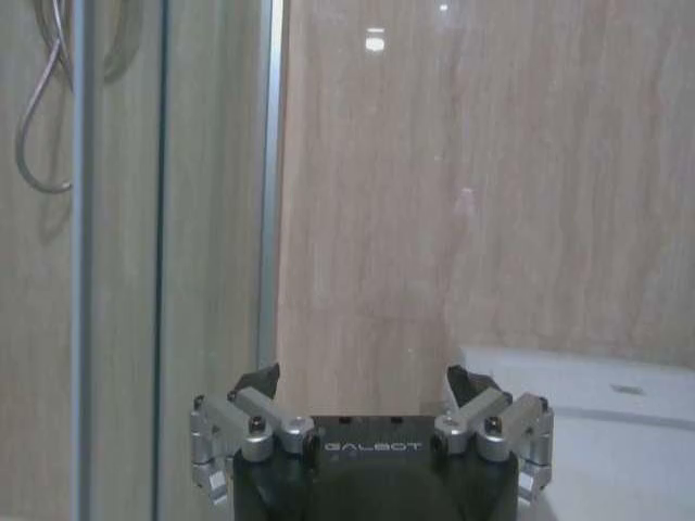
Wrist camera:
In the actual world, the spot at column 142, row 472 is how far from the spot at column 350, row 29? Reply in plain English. That's roughly 69.8 centimetres.
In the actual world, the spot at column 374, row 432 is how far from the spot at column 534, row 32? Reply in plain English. That's roughly 76.9 centimetres.
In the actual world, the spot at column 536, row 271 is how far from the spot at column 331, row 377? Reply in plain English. That's roughly 46.2 centimetres.
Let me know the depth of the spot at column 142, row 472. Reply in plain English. It's 41.9 centimetres away.
